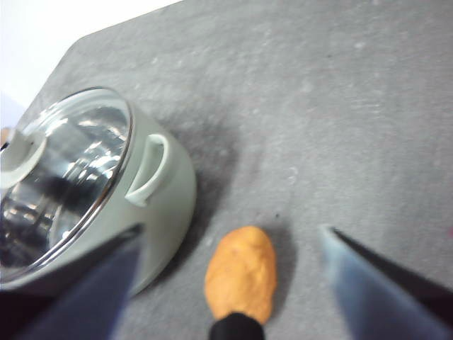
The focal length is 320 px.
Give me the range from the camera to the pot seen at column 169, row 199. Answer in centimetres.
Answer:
Its depth is about 34.4 centimetres.
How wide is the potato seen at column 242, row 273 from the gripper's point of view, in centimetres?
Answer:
6.5 centimetres
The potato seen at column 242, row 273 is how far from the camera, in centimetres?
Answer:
The potato seen at column 242, row 273 sits about 28.1 centimetres away.
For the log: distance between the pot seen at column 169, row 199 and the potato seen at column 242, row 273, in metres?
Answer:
0.116 metres or so.
